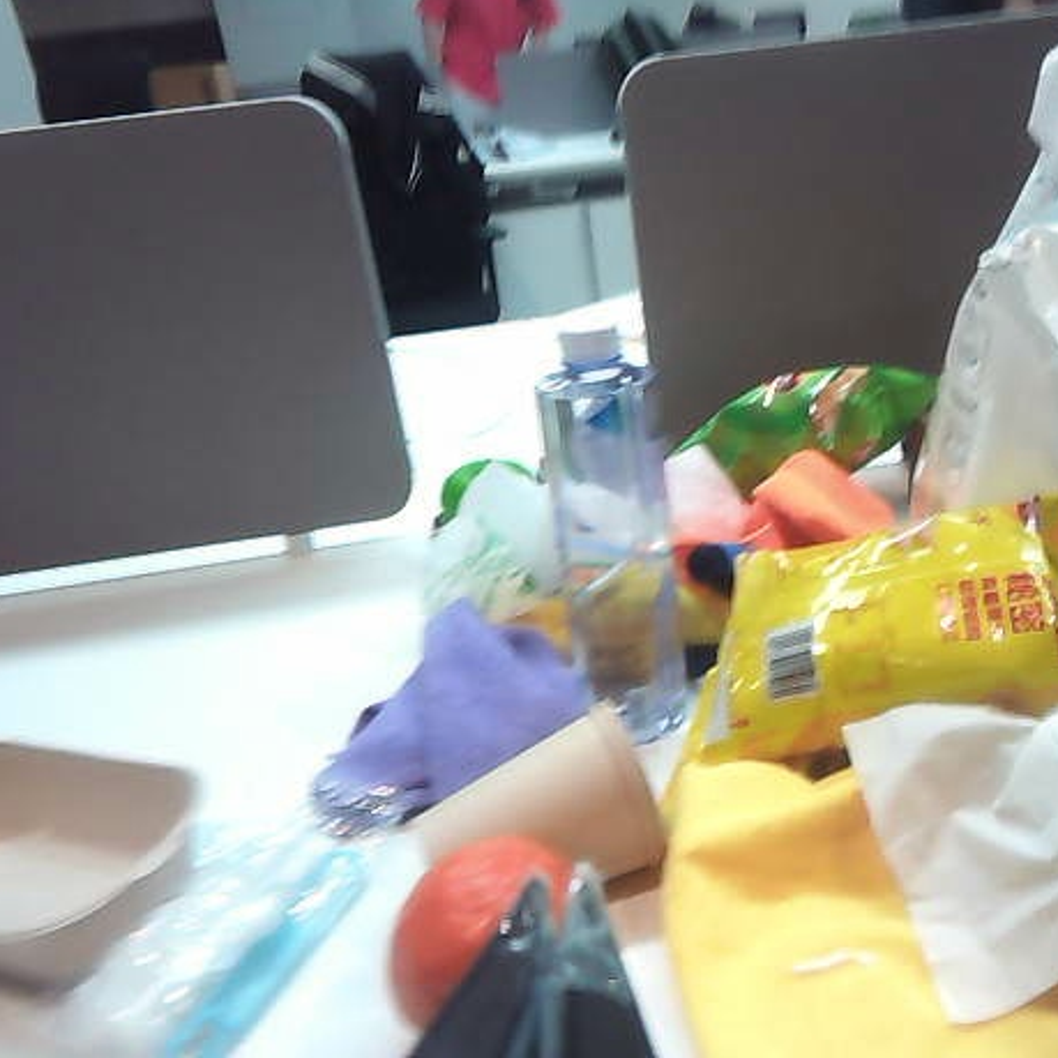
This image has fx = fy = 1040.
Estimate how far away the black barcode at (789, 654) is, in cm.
51.3
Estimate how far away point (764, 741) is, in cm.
51.1
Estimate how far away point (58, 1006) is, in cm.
46.1
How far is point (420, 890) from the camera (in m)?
0.417
